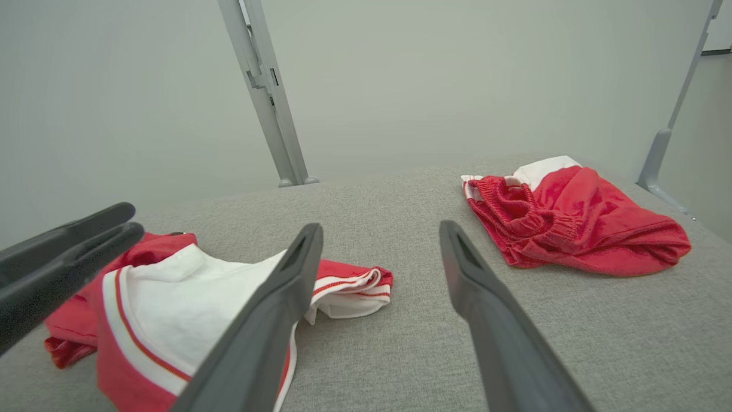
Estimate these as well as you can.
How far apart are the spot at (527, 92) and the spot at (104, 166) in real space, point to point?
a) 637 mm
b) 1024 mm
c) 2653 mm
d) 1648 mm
b) 1024 mm
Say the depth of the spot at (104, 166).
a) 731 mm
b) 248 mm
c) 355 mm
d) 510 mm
a) 731 mm
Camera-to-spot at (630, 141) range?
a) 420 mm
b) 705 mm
b) 705 mm
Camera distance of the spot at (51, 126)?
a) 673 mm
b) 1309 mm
a) 673 mm
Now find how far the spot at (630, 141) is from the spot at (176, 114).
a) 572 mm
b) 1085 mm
b) 1085 mm
